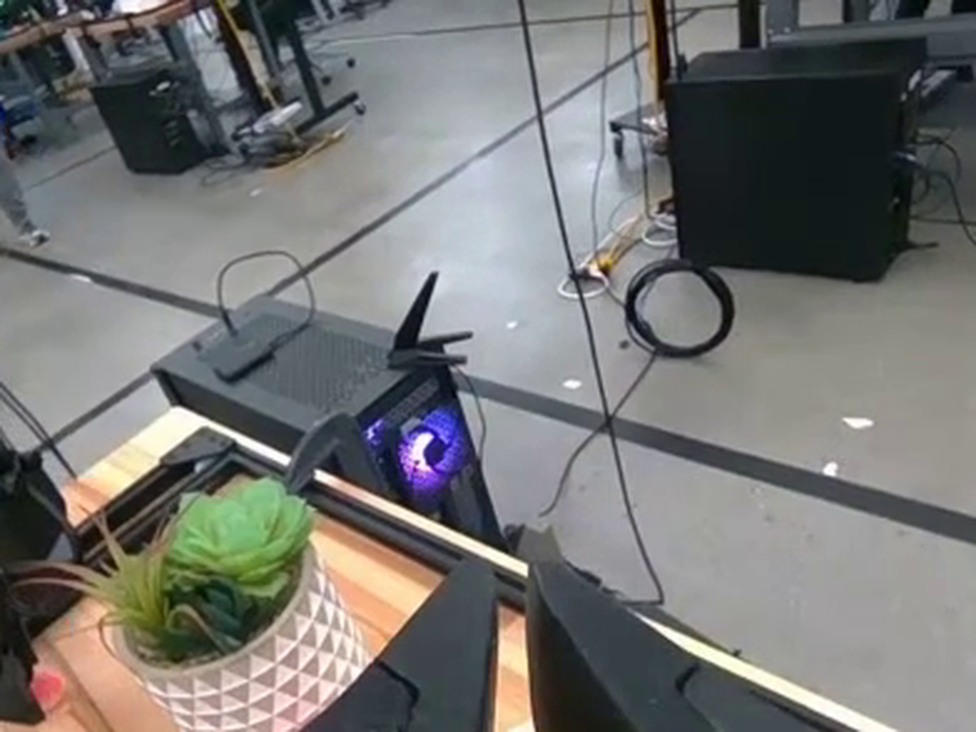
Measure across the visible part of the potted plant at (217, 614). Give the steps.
True size ≈ 12.4 cm
Edge pixels: (137, 677), (310, 543)
Size in pixels = sqrt((310 - 137)^2 + (677 - 543)^2) = 219 px
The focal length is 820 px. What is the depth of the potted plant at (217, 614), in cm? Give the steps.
Depth = focal length * true size / size in pixels = 820 * 12.4 / 219 = 46.4 cm
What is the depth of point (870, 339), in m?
2.078
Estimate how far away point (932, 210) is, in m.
2.495
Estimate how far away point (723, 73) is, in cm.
221.3
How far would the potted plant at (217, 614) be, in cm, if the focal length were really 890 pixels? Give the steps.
Depth = focal length * true size / size in pixels = 890 * 12.4 / 219 = 50.4 cm
